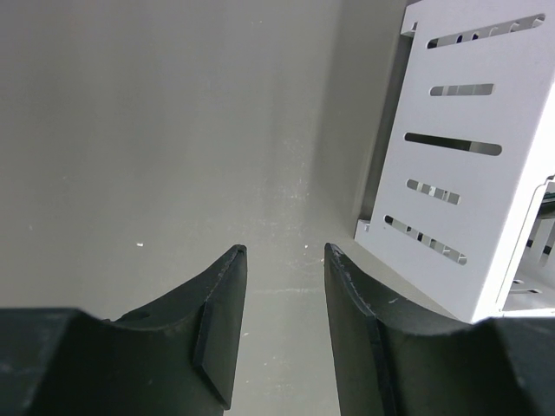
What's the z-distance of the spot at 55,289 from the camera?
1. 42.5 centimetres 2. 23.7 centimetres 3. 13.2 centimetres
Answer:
2
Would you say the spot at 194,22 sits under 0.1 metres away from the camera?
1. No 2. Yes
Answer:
1
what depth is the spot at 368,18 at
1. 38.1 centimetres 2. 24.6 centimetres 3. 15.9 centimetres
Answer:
2
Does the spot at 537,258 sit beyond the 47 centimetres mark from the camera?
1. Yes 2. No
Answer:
2
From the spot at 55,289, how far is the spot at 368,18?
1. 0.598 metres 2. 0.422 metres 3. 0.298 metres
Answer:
3
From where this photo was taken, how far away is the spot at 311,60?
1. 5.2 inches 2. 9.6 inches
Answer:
2
